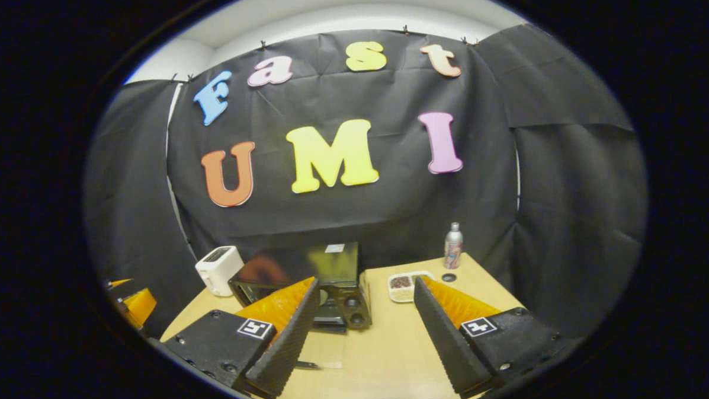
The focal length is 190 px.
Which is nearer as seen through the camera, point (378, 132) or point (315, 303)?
point (315, 303)

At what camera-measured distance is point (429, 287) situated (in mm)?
113

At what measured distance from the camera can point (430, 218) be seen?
0.76m

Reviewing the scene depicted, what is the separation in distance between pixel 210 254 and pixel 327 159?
2.192 feet

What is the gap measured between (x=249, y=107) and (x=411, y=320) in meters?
1.06

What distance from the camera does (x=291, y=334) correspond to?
0.224 feet

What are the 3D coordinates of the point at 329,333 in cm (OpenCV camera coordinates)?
(-7.1, 39.2, 36.9)

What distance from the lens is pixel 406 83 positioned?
667 millimetres

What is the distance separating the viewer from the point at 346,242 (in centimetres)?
77.7

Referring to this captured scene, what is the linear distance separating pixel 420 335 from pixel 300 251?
425mm

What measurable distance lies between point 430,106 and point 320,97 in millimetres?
475

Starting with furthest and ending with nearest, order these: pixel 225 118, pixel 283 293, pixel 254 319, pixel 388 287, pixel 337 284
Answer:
pixel 225 118 > pixel 388 287 > pixel 337 284 > pixel 283 293 > pixel 254 319

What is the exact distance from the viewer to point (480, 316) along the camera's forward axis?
65 millimetres

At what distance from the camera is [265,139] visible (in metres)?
0.68

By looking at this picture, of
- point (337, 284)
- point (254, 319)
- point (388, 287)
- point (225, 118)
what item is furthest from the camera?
point (225, 118)

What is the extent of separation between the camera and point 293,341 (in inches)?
2.64

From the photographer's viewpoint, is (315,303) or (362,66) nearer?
(315,303)

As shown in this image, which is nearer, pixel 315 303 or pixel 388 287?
pixel 315 303

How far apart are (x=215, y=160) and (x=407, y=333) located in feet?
3.37

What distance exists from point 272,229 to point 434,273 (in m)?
0.68

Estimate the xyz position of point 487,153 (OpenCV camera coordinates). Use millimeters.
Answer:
(617, -256, 699)

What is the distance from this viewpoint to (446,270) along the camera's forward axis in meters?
0.59

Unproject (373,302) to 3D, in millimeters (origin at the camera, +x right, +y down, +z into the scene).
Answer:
(54, 352, 492)
